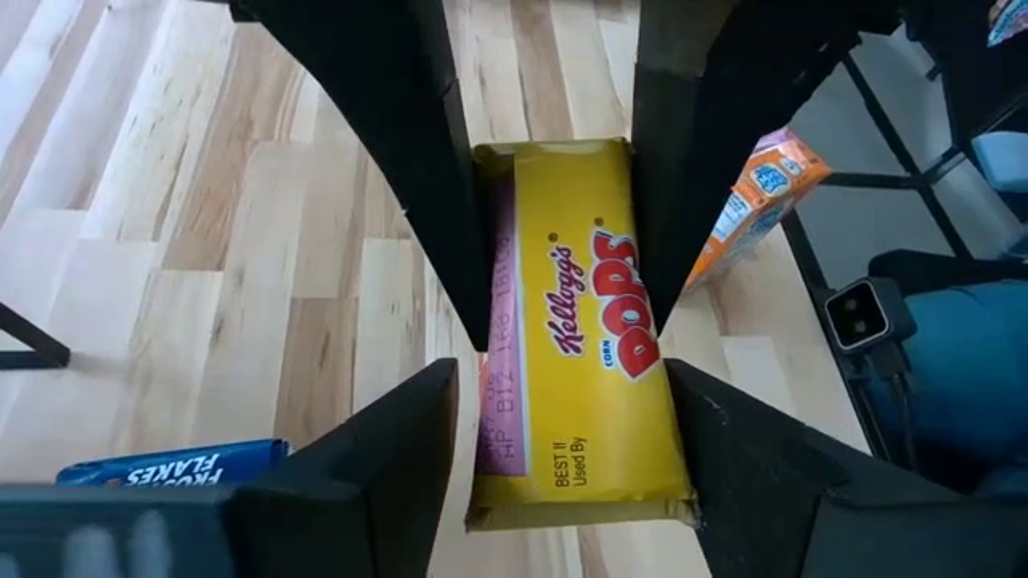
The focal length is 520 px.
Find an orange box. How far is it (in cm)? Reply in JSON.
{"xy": [783, 174], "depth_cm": 31.2}
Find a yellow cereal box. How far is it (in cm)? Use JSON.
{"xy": [580, 464], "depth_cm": 8.0}
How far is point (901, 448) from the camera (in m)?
0.38
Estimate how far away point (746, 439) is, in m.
0.07
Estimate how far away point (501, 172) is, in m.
0.10
